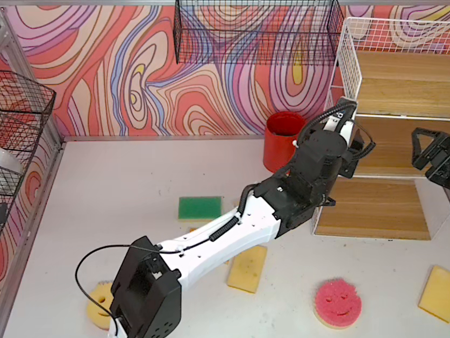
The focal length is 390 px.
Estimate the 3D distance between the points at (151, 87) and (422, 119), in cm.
73.5
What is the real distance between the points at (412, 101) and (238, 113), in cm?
58.7
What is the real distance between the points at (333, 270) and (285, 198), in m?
0.436
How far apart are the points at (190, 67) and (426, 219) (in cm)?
75.8
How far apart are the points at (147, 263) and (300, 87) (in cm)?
78.6
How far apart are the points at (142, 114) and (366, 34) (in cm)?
67.5
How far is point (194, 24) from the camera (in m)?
1.008
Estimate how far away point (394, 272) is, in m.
0.952
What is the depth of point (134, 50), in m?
1.057
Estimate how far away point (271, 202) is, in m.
0.595
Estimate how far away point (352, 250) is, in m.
0.994
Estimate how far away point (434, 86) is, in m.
0.754
